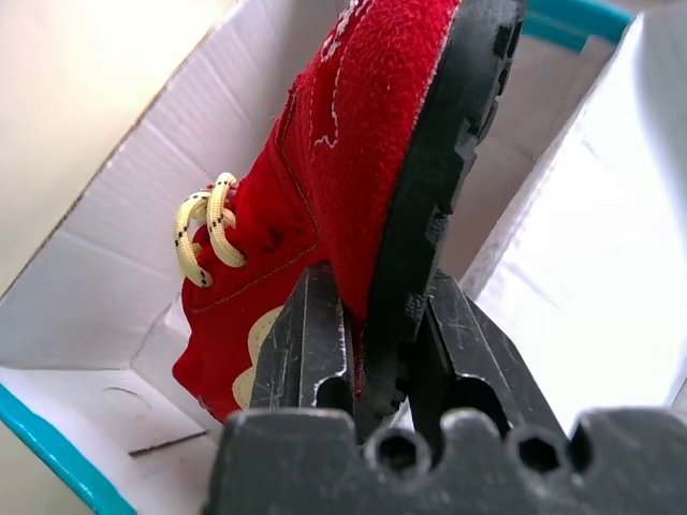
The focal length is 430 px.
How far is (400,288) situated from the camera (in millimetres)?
66

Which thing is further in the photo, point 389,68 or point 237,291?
point 237,291

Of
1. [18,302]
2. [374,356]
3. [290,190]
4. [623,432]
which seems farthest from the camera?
[18,302]

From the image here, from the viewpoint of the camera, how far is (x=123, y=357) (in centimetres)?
25.6

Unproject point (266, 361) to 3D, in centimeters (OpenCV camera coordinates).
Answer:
(-1.1, 1.6, 6.5)

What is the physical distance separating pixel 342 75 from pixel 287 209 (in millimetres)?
46

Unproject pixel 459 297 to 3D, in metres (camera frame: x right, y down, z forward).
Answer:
(0.022, 0.007, 0.075)

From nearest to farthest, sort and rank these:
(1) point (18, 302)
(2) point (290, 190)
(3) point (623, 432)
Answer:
(3) point (623, 432) → (2) point (290, 190) → (1) point (18, 302)

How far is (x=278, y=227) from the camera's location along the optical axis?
0.363 feet

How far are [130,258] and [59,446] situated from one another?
0.367 ft

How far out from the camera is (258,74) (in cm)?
24.2

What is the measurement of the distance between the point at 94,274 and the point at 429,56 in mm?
218

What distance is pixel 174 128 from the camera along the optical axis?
227 mm

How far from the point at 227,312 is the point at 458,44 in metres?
0.10

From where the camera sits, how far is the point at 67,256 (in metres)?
0.21

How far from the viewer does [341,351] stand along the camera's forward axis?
6.2 centimetres

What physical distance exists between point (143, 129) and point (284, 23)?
100 mm

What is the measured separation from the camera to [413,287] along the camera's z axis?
6.6 centimetres

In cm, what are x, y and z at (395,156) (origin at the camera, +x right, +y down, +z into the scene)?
(0.8, -1.5, 6.1)

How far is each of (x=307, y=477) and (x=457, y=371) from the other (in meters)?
0.03

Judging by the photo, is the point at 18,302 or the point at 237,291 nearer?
the point at 237,291

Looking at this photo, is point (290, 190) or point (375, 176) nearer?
point (375, 176)

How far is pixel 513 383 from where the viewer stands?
60mm
